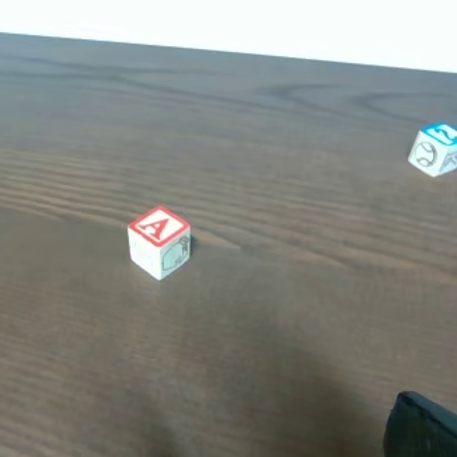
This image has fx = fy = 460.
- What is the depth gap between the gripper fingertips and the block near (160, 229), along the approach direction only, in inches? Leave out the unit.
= 8
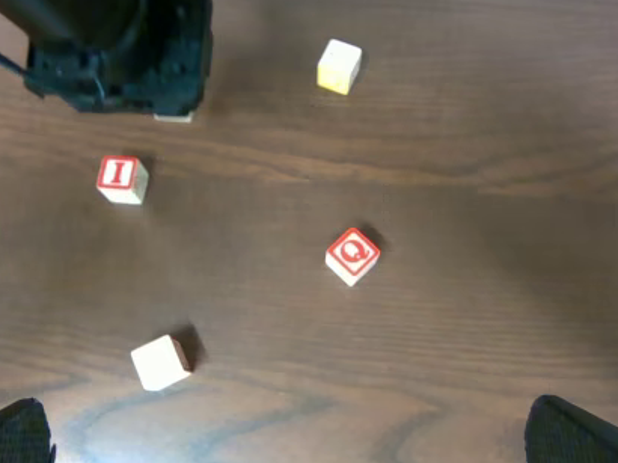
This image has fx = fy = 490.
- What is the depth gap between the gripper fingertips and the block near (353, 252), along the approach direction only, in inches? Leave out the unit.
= 11
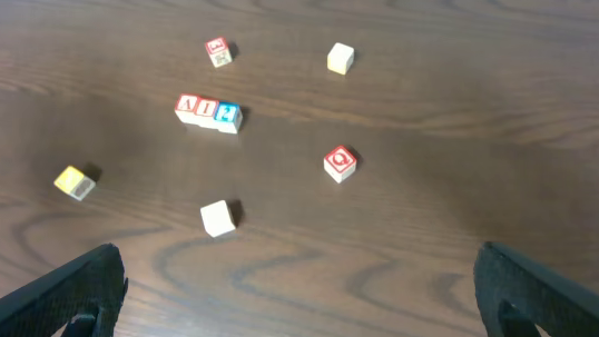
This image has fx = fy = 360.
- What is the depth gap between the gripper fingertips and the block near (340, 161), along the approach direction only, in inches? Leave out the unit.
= 13
